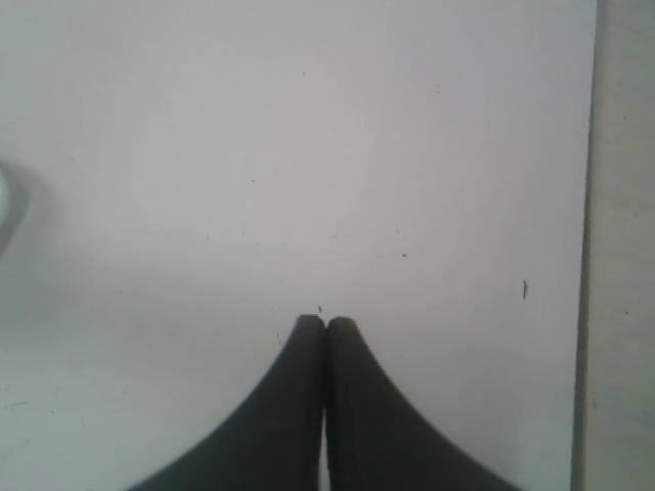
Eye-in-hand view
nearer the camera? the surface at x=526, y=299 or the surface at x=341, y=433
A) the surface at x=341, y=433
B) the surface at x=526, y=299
A
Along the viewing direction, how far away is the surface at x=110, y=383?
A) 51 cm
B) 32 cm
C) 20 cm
B
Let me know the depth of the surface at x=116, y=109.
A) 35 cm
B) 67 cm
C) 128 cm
A
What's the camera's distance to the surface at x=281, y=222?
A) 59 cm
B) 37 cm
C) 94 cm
B
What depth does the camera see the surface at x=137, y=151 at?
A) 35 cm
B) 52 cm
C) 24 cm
A
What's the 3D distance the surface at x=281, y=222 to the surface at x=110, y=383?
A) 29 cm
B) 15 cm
B
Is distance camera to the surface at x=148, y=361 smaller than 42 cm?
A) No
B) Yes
B
